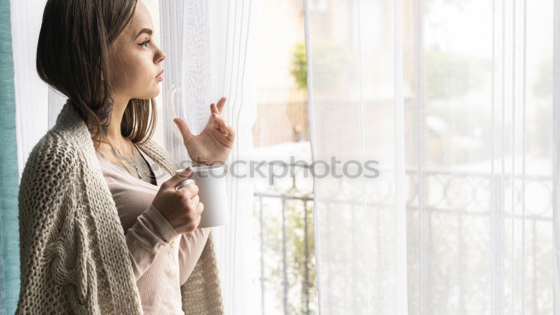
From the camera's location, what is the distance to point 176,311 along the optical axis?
3.42 ft

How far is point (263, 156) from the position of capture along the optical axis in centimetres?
124

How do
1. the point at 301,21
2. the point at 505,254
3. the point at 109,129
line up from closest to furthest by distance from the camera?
the point at 505,254
the point at 109,129
the point at 301,21

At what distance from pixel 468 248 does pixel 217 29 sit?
615 millimetres

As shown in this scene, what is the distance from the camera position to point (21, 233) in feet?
3.08

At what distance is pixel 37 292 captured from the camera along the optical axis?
90cm

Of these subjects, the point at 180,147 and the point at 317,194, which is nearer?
the point at 317,194

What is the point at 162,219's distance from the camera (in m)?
0.92

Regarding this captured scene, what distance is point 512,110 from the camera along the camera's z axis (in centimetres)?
87

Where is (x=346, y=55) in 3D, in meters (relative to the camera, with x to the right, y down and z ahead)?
(0.11, -0.17, 0.99)

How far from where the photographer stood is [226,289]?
47.3 inches

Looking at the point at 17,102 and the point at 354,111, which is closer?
the point at 354,111

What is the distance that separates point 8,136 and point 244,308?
764 mm

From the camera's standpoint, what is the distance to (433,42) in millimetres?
915

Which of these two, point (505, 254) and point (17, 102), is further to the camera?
point (17, 102)

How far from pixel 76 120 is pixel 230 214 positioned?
357 millimetres

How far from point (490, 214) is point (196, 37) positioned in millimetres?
638

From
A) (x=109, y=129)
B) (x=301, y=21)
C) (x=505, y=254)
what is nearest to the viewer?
(x=505, y=254)

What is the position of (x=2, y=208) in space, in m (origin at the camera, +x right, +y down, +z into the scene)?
(-0.71, 0.13, 1.49)

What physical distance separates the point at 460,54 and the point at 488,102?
0.08 metres

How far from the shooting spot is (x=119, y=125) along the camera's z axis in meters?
1.10

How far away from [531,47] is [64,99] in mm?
985

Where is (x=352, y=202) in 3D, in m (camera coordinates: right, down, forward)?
(0.12, 0.08, 1.00)
